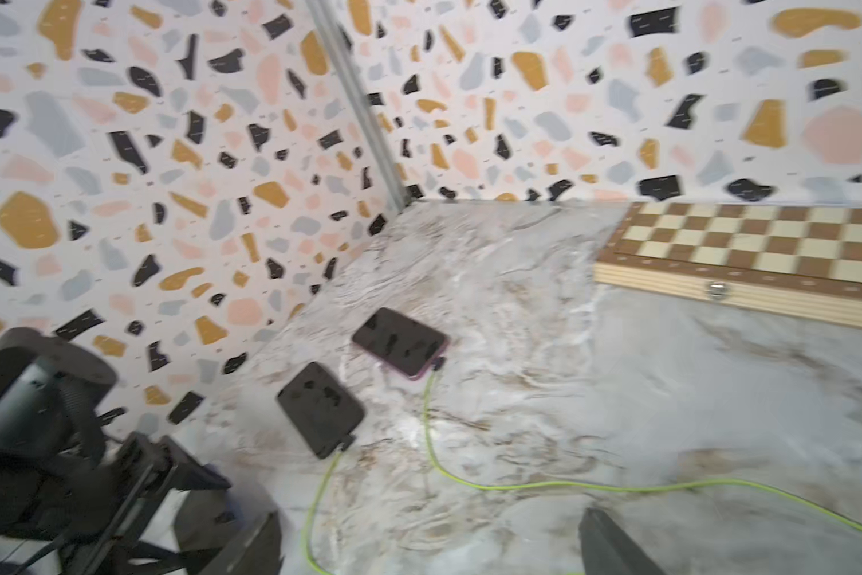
1. I'm wondering whether the phone near (x=406, y=344) is less wide than 0.03 m. Answer yes or no.
No
